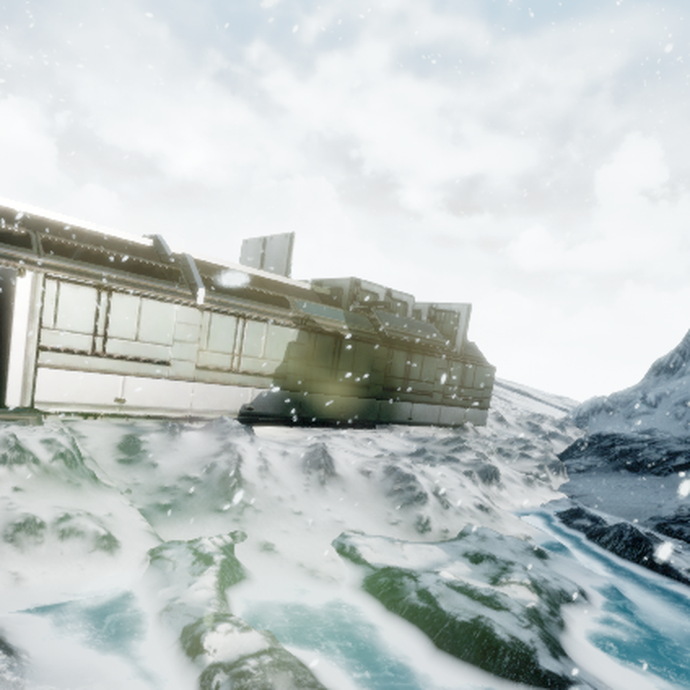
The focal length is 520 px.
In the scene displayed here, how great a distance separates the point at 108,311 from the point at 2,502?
569 centimetres

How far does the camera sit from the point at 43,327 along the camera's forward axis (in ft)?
32.0

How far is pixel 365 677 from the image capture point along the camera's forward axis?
496cm

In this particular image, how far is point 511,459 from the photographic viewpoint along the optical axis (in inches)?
682

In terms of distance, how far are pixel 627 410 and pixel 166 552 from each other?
33.2 m

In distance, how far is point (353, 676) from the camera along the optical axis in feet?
16.1

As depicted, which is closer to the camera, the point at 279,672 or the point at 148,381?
the point at 279,672

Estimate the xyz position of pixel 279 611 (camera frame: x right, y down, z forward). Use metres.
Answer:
(-0.78, 3.18, 5.82)

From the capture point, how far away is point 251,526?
753cm

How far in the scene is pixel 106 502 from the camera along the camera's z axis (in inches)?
277

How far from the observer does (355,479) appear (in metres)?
10.3

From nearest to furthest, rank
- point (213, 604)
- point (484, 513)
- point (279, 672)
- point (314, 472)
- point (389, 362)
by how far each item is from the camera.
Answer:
point (279, 672), point (213, 604), point (314, 472), point (484, 513), point (389, 362)

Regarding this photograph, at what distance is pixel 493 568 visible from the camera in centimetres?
770

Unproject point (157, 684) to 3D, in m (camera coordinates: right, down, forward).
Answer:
(-1.65, 3.00, 4.10)

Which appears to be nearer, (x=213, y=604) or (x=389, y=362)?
(x=213, y=604)

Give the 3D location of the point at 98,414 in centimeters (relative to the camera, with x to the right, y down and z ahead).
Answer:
(-536, 151, 1062)

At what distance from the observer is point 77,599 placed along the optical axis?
4991 millimetres

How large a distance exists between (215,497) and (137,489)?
1.30m

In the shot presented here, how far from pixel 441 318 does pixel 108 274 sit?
1438 centimetres

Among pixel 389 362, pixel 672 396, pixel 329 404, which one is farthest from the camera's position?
pixel 672 396

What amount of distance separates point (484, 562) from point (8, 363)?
927cm

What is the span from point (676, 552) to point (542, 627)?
5.83 m

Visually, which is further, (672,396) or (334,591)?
(672,396)
